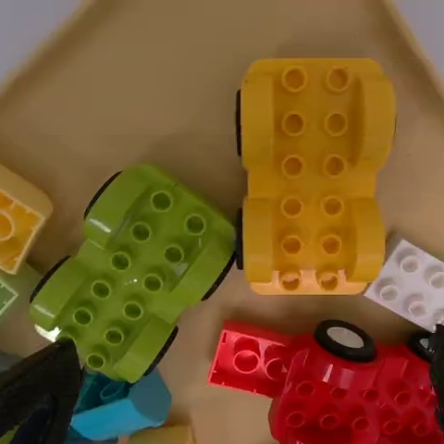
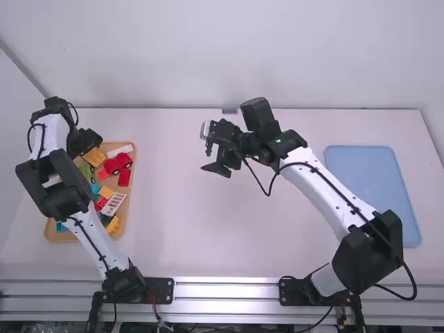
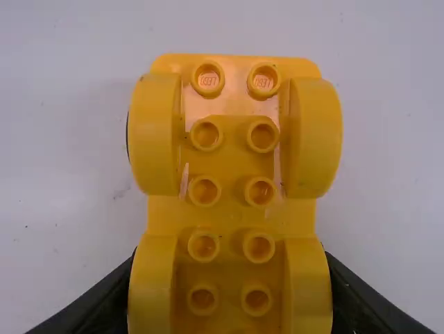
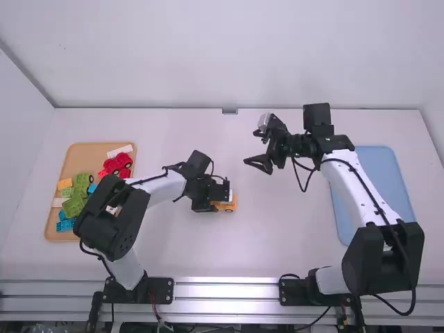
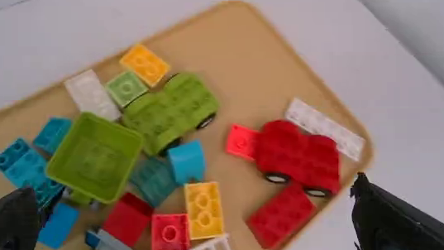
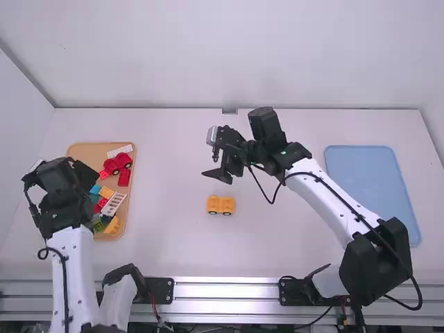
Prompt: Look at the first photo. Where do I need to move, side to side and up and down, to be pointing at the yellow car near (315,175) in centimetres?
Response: 2.3 cm to the right; 2.7 cm up

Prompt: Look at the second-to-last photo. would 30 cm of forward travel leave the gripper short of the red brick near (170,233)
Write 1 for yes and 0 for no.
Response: 0

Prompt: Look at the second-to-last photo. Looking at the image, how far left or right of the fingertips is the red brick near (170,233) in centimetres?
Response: 2.3 cm to the left

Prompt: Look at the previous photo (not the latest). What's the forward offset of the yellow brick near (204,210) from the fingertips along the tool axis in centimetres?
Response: 14.6 cm

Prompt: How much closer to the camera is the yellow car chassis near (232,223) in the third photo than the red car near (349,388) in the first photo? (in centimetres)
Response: 6.7 cm

